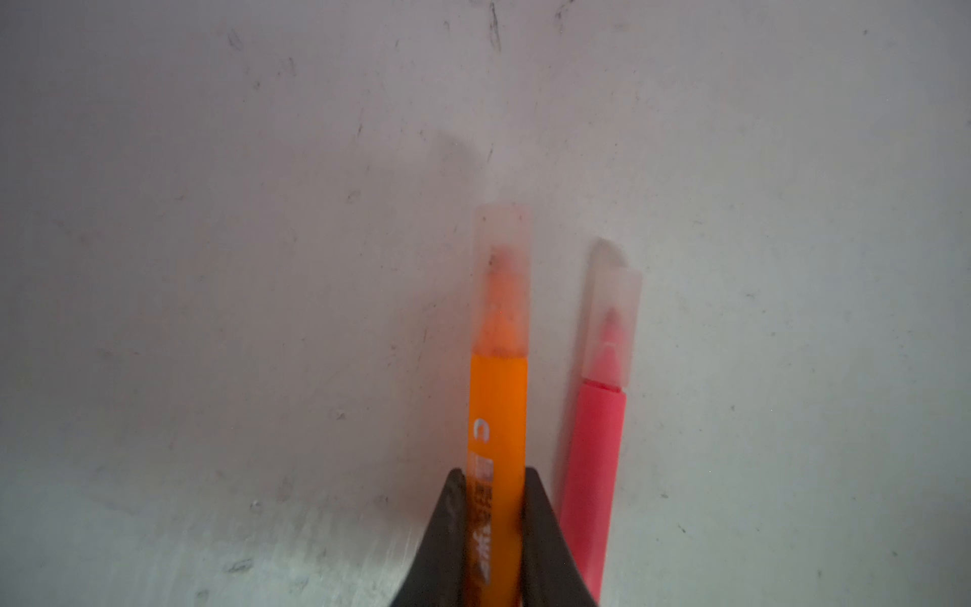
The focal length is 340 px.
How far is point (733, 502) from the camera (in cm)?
12.4
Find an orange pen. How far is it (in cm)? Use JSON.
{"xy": [493, 527], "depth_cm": 8.0}
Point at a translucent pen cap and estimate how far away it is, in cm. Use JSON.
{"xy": [615, 302], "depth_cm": 12.2}
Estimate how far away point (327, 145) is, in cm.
11.1
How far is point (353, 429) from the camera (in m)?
0.106
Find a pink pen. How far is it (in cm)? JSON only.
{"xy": [602, 401], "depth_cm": 11.1}
